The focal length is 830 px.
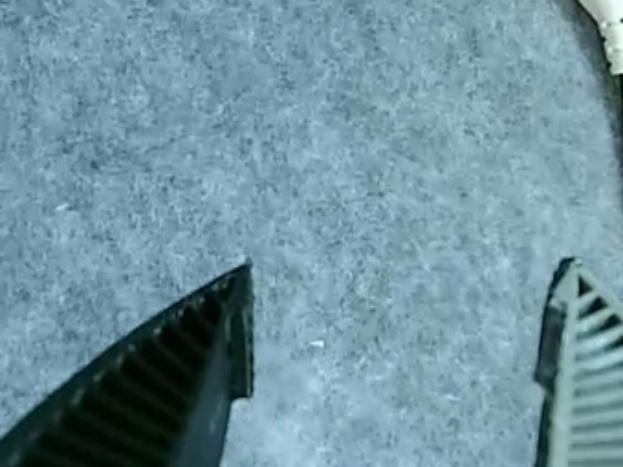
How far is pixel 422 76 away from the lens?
0.695ft

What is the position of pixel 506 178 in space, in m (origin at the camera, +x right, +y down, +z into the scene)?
(0.051, -0.014, 0.216)

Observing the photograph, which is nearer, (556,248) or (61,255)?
(61,255)

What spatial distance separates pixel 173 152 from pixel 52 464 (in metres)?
0.11

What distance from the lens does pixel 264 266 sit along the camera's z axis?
0.20 meters

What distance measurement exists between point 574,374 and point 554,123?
0.13 m

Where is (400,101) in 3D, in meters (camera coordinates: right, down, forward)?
(0.023, -0.034, 0.210)

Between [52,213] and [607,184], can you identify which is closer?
[52,213]

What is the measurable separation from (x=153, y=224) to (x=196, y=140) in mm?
22

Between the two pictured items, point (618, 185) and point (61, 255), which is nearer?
point (61, 255)

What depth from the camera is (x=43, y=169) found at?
18.4 centimetres

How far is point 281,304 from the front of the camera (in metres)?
0.20

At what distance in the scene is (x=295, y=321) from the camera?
0.649 feet

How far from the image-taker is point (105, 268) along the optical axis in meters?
0.19

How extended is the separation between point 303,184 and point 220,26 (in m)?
0.04

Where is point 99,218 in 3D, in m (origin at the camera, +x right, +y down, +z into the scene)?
(-0.048, -0.003, 0.187)

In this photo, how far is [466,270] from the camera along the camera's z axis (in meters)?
0.21

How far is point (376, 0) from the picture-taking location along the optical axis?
210 mm

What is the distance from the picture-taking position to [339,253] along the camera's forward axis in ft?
0.66

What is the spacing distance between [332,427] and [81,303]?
65 millimetres

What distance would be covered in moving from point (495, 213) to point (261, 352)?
7.1 centimetres
